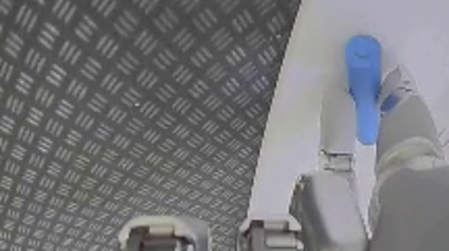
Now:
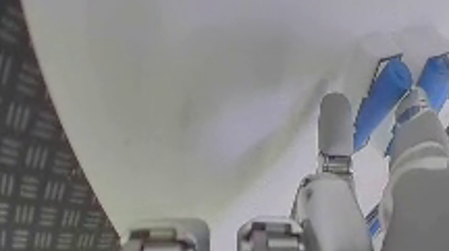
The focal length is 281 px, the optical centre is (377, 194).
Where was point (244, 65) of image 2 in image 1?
[412, 35]
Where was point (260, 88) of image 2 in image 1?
[410, 57]
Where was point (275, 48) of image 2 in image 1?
[431, 35]
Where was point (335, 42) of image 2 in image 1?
out of view
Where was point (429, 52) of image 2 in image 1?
out of view
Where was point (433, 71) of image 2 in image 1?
out of view
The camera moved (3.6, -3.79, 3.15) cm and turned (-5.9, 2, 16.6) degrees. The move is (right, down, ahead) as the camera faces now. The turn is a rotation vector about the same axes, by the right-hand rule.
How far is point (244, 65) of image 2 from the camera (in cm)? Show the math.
Match in image 1: (412, 35)
Lens distortion: too large to triangulate
Depth by eye ≈ 8.2 cm
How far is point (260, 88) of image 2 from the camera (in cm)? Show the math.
Match in image 1: (410, 57)
Lens distortion: too large to triangulate
Depth by eye ≈ 9.3 cm
